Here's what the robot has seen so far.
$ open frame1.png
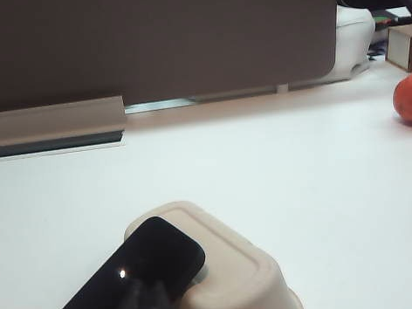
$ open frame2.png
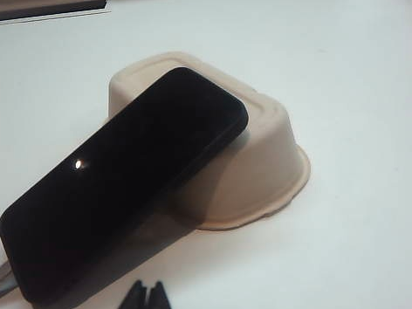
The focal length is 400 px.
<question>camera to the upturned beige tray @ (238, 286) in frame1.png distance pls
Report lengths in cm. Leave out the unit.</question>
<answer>31.0</answer>
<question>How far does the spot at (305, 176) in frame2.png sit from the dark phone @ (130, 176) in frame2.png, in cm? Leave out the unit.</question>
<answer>13.0</answer>
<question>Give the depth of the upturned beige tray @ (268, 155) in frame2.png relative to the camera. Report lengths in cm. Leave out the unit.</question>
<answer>26.1</answer>
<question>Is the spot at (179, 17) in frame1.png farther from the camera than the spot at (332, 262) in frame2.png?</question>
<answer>yes</answer>
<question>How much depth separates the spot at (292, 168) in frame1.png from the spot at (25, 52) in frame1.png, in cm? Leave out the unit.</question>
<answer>18.2</answer>
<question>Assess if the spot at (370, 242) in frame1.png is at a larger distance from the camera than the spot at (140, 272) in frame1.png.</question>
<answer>yes</answer>
